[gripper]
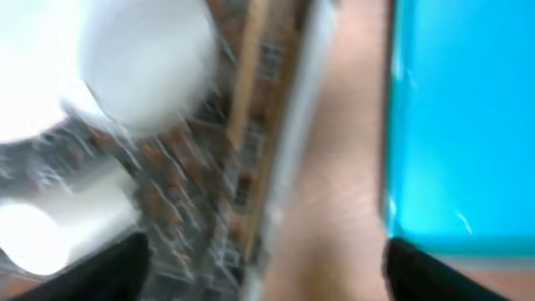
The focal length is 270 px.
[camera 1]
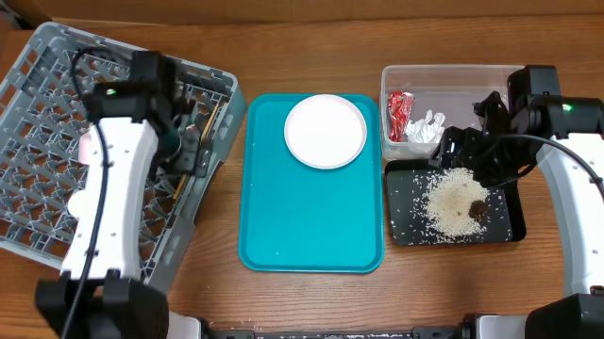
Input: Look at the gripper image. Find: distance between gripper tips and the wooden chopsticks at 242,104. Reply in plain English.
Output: The gap is 18.2 centimetres.
